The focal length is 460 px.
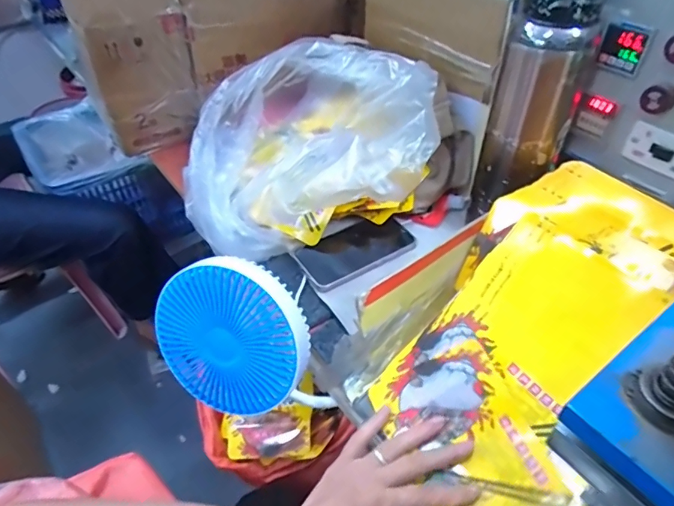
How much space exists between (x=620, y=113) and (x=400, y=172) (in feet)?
0.84

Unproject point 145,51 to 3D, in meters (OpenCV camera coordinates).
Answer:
(-0.302, -0.317, 0.728)

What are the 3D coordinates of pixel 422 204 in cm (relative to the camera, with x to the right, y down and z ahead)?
(12.3, -7.0, 66.6)

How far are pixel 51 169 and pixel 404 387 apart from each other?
3.763 ft

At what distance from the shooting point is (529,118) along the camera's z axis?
1.708ft

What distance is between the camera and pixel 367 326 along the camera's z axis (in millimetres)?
461

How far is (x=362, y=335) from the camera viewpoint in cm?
46.6

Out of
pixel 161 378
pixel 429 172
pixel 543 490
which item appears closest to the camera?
pixel 543 490

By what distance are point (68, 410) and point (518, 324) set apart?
1490 mm

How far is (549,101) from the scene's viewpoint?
0.51 m

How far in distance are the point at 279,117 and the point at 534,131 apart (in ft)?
1.06

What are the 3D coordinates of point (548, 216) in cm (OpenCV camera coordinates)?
(22.8, -3.9, 49.8)

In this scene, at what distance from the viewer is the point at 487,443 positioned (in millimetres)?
400

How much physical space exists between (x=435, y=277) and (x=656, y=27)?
326mm

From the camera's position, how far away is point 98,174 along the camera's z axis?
1.04 m

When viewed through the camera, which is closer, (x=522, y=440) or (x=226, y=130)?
(x=522, y=440)

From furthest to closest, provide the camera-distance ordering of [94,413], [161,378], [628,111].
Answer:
[94,413] > [161,378] > [628,111]

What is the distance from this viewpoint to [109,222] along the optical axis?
2.979ft

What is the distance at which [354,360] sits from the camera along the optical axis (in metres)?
0.47

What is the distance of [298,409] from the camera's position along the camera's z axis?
66.5 cm

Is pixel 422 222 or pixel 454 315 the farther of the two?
pixel 422 222

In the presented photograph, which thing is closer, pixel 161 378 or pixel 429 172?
pixel 429 172

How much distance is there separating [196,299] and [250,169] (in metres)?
0.23
